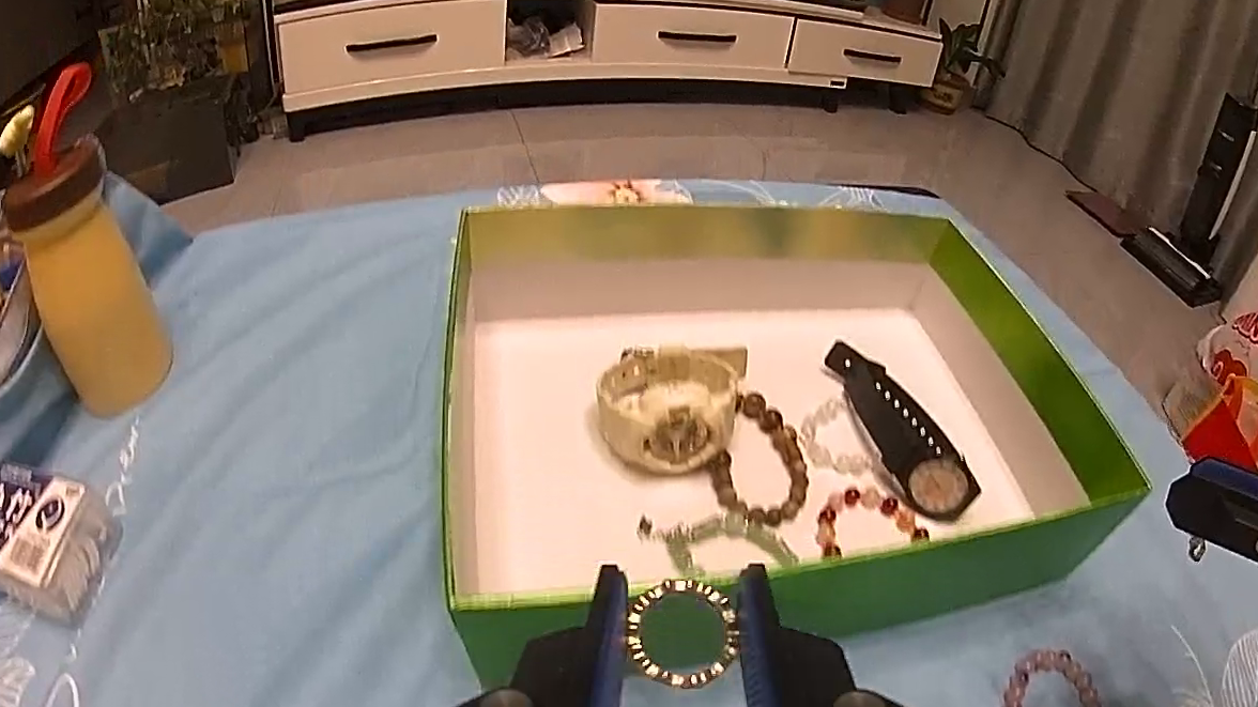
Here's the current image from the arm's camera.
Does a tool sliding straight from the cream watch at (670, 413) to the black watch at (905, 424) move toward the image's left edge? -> no
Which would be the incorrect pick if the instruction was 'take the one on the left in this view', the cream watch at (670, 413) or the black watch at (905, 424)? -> the black watch
